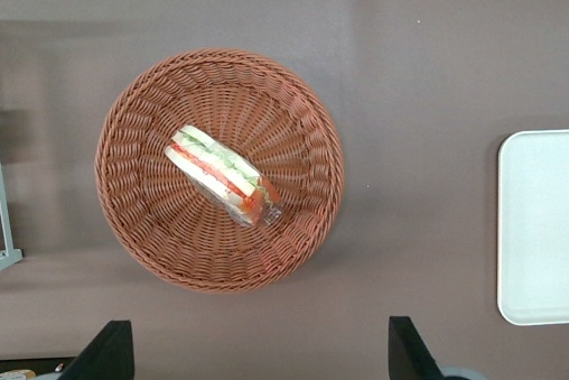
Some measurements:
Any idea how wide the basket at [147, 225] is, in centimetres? Looks like 29.4 centimetres.
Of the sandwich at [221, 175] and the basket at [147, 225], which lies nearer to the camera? The sandwich is in front.
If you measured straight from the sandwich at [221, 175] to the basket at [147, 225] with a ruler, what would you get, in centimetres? That's roughly 15.3 centimetres.
